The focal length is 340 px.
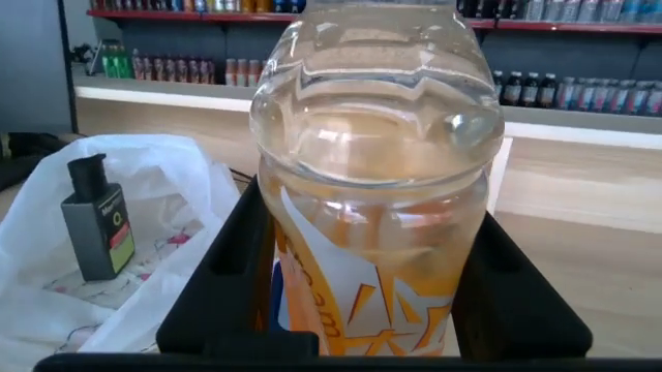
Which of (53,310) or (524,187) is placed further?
(524,187)

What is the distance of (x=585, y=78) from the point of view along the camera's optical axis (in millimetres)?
1644

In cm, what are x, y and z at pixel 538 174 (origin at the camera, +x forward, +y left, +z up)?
(50.9, -32.0, 1.7)

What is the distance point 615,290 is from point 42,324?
0.607 metres

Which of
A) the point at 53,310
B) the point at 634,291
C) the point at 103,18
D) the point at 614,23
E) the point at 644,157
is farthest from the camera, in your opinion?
the point at 103,18

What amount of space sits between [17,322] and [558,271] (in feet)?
1.915

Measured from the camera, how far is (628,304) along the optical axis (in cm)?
37.1

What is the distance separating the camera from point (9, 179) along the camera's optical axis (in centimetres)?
62.1

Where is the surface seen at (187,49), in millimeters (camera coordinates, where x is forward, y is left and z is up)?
(1930, 821, 791)

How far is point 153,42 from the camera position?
193.7 cm

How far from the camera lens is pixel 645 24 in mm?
1508

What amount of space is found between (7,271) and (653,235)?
2.709ft

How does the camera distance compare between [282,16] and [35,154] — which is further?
[282,16]

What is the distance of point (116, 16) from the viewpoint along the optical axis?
1.805m

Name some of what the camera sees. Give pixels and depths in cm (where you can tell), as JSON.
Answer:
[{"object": "shopping bag", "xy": [155, 196], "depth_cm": 47.2}, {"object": "orange drink bottle", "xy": [378, 207]}]

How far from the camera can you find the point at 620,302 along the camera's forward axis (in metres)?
0.372

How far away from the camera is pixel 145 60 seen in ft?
6.035

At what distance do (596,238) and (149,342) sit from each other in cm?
59.1
